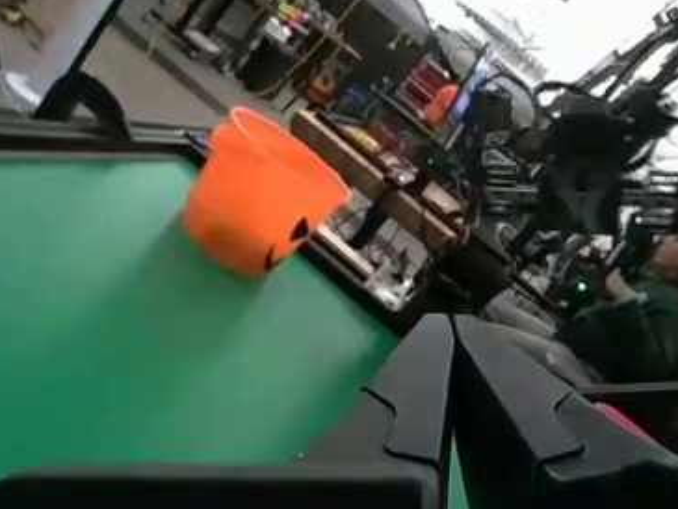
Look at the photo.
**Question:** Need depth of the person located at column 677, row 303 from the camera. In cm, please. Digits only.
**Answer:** 191.9

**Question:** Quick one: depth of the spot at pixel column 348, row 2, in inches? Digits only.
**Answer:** 207.7

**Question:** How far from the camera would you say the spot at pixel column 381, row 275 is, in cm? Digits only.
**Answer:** 80.8

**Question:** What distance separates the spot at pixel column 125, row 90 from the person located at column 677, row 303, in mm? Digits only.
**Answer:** 3192

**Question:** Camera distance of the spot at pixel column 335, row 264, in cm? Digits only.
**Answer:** 75.4

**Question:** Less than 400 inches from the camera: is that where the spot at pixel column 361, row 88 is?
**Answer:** yep

